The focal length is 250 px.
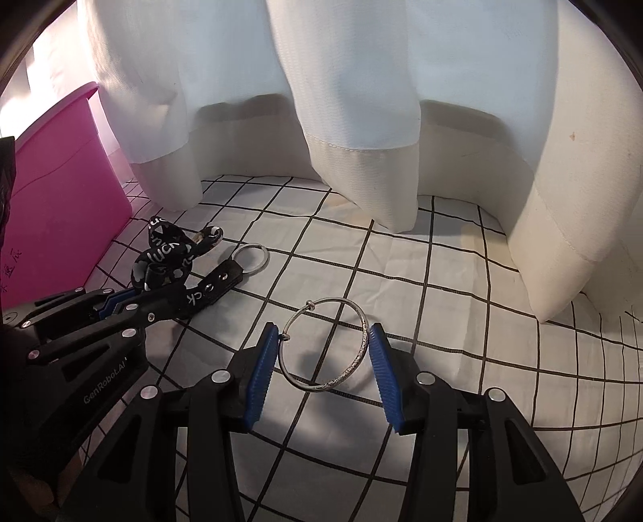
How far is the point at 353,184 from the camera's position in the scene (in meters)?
0.163

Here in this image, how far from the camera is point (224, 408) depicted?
0.065 meters

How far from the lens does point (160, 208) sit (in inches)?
9.44

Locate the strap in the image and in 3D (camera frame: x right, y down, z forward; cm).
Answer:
[169,257], at (-9.4, -1.0, 13.1)

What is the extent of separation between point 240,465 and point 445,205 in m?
0.242

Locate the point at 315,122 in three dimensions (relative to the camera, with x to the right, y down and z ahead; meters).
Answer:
(-0.005, -0.097, 0.137)

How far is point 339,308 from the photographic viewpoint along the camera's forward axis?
0.148m

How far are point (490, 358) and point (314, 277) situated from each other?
0.125 m

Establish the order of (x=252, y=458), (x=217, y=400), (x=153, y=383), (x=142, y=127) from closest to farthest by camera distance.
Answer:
1. (x=217, y=400)
2. (x=252, y=458)
3. (x=153, y=383)
4. (x=142, y=127)

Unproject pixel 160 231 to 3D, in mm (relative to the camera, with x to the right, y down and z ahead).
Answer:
(-105, -28, 135)

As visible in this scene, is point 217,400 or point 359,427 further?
point 359,427

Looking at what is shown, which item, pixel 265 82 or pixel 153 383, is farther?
pixel 265 82

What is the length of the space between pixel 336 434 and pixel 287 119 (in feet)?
0.776

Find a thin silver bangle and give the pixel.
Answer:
[325,345]

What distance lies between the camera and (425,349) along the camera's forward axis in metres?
0.126

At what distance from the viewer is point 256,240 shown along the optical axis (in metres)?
0.188

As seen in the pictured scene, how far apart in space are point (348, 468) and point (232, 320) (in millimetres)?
111

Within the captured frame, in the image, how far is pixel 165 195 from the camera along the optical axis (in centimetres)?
21.6

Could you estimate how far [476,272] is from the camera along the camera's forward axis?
5.87 inches
